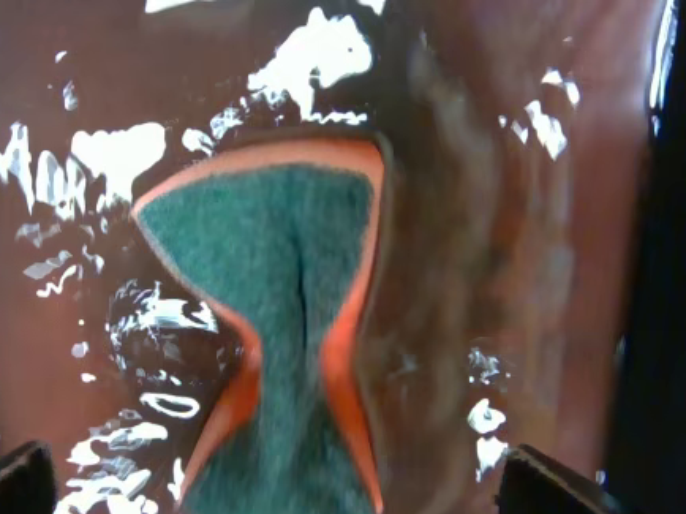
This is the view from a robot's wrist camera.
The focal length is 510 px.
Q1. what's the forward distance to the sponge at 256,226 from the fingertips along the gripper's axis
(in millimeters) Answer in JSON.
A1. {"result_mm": 18}

